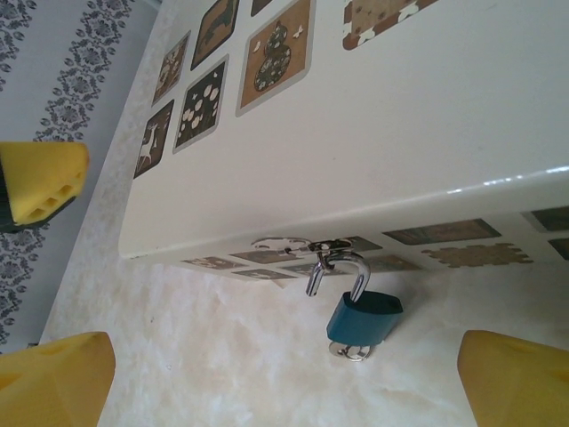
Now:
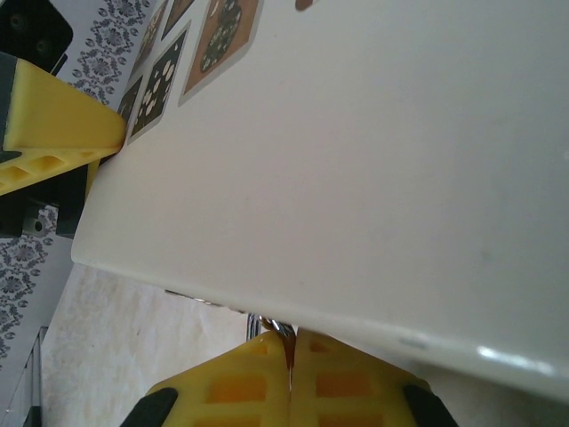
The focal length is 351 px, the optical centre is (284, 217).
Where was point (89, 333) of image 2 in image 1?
hidden
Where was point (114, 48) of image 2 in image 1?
[92, 67]
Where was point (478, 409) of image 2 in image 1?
[444, 300]
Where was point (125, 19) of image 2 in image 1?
[102, 39]
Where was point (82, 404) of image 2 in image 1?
hidden
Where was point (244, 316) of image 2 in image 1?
[260, 281]
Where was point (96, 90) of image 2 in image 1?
[76, 107]
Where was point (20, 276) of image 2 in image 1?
[5, 293]
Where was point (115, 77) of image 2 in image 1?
[94, 95]
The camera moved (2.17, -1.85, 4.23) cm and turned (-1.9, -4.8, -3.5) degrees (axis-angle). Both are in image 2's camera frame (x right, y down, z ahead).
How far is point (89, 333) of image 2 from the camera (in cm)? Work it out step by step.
Match in image 1: hidden, so can't triangulate
Depth by eye ≈ 39.4 cm
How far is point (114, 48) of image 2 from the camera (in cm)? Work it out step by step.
Match in image 1: (92, 67)
Lens distortion: small
With the camera's turn undone = (92, 67) rotated by (1.9, 4.8, 3.5) degrees = (136, 49)
Parallax in x = 136 - 114 = 22 px
Pixels from centre = 136 - 284 = -148 px
Depth = (focal length × move right - pixels from centre × move ahead) / parallax = (351 × 2.17 - (-148) × 4.23) / 22 = (761.67 - (-626.04)) / 22 = 1387.71 / 22 = 63.1 cm
